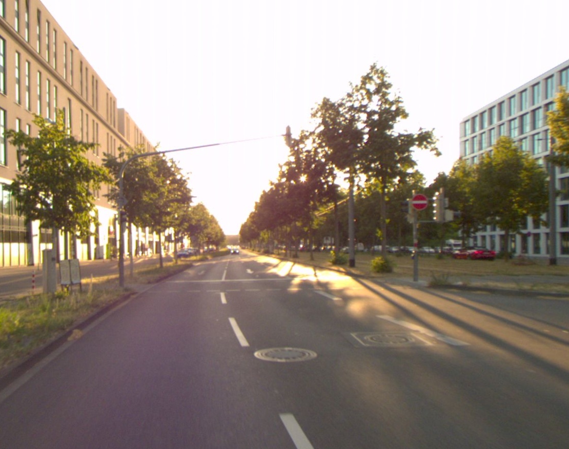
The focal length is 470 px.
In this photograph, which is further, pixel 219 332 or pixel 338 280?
pixel 338 280

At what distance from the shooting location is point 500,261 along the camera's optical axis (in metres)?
35.7

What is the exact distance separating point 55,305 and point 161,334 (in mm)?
4436

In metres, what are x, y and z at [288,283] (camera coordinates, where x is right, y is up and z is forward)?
(-0.06, -2.51, 19.69)

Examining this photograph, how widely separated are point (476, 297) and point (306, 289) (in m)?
5.39

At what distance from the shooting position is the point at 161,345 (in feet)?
25.2

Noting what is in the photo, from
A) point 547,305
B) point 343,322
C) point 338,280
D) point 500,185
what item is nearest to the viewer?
point 343,322

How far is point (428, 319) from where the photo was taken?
10.5 m

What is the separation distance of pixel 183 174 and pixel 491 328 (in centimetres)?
2621

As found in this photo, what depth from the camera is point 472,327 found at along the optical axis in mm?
9576

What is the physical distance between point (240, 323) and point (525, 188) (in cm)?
2975

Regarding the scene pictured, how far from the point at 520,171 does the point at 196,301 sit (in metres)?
26.8

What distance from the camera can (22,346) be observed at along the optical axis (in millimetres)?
6536

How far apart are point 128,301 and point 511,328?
32.6 ft

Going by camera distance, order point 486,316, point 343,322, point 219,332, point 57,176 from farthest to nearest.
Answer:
point 57,176, point 486,316, point 343,322, point 219,332

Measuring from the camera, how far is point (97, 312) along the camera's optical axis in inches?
420

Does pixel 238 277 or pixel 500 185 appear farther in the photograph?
pixel 500 185

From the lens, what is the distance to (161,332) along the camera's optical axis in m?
8.93

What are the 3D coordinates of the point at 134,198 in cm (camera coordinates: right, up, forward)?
(-733, 121, 2133)

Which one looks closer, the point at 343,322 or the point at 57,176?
the point at 343,322

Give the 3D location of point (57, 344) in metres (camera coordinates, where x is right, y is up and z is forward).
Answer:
(-3.78, -1.97, 6.99)

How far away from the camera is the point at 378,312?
1167 cm

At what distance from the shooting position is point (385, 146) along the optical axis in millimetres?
20538
